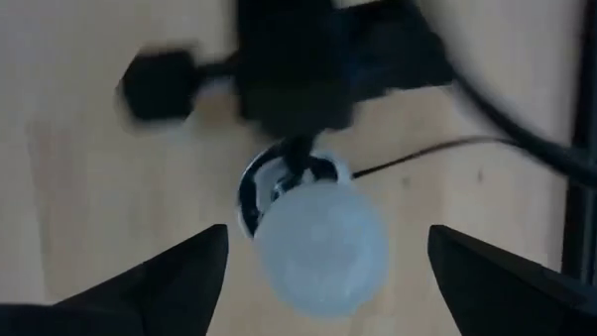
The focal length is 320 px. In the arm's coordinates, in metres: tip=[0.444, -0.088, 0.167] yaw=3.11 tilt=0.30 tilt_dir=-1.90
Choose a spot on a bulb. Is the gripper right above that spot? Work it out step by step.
Bulb: at (320, 242)
Spot straight below the gripper: (315, 219)
Error right in the picture ≈ 0.002 m
Error up in the picture ≈ -0.009 m
Picture right, in the arm's axes = (cos(yaw), sin(yaw)) = (cos(3.11), sin(3.11)) = (-1.000, 0.032)
Picture up, in the arm's axes = (-sin(yaw), cos(yaw)) = (-0.032, -1.000)
Move = error right × picture right + error up × picture up = 0.002 × (-1.000, 0.032) + (-0.009) × (-0.032, -1.000) = (-0.002, 0.009) m
Target = tip + move = (0.444, -0.088) + (-0.002, 0.009) = (0.442, -0.079) m
Length of the move = √((-0.002)² + 0.009²) = 0.009 m
Lined up (within 0.02 m)? 0.009 < 0.02, so yes
